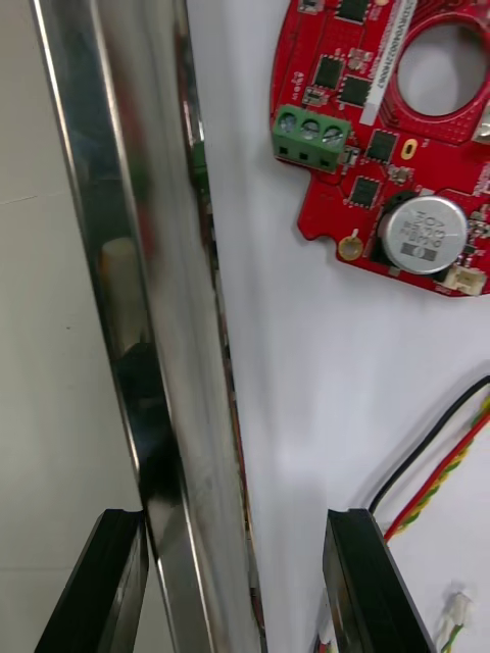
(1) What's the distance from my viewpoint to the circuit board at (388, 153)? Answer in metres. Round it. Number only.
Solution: 0.09
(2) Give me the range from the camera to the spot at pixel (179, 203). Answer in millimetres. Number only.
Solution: 89
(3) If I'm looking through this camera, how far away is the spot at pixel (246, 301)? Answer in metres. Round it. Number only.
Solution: 0.11
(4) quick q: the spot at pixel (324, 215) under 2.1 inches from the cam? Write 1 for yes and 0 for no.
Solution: 0
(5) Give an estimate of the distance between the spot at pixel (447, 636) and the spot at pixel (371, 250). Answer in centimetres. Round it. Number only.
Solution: 14
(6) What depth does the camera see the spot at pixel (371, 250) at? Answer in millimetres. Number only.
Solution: 99
